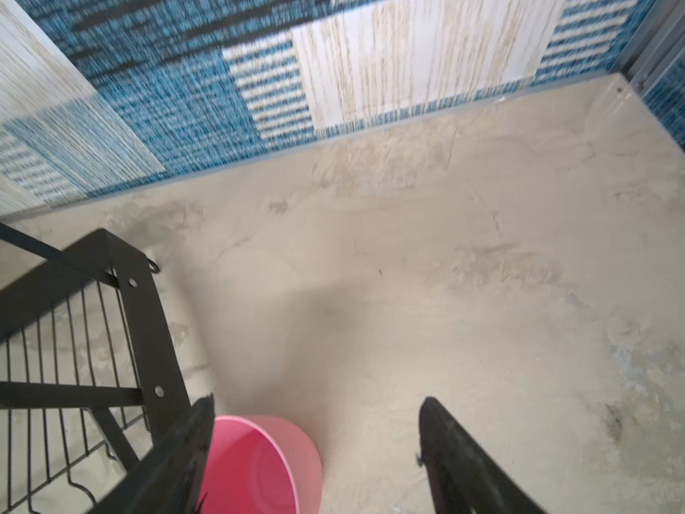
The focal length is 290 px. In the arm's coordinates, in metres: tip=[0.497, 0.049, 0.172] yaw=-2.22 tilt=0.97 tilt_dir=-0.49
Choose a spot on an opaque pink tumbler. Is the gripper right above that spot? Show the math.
Opaque pink tumbler: at (263, 472)
Going straight down, the gripper lands at: (360, 421)
Gap right in the image ~ -0.077 m
Gap up in the image ~ -0.034 m
Image right, in the arm's axes = (cos(yaw), sin(yaw)) = (cos(-2.22), sin(-2.22)) = (-0.605, -0.797)
Image up, in the arm's axes = (-sin(yaw), cos(yaw)) = (0.797, -0.605)
Move = gap right * image right + gap up * image up = -0.077 * (-0.605, -0.797) + (-0.034) * (0.797, -0.605) = (0.019, 0.082) m
Target = tip + move = (0.497, 0.049) + (0.019, 0.082) = (0.516, 0.131) m
Distance to move = sqrt(0.019**2 + 0.082**2) = 0.084 m
Lined up (within 0.02 m)? 0.084 >= 0.02, so no
